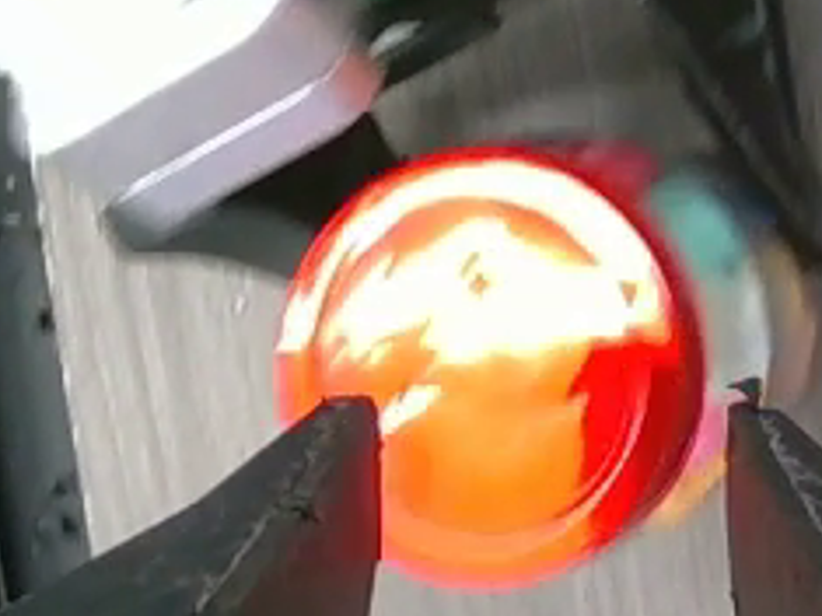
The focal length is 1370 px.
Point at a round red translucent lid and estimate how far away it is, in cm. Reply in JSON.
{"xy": [508, 313], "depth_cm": 19.2}
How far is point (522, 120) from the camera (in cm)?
33.4
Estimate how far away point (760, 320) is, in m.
0.236
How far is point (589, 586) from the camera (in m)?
0.332
